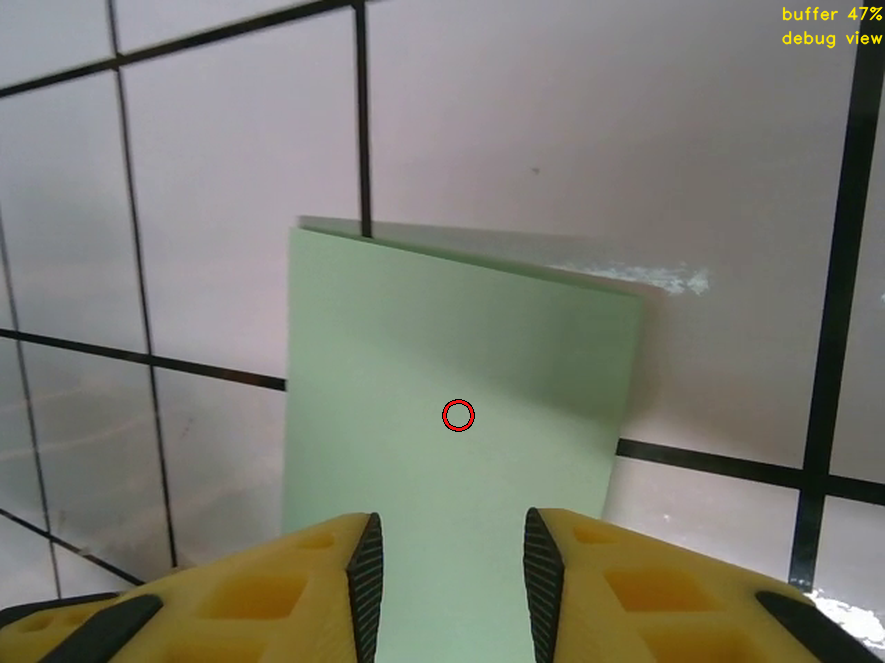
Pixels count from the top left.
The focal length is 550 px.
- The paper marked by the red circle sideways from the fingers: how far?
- 2 mm to the right, roughly.
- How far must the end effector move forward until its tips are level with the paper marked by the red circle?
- Approximately 44 mm.
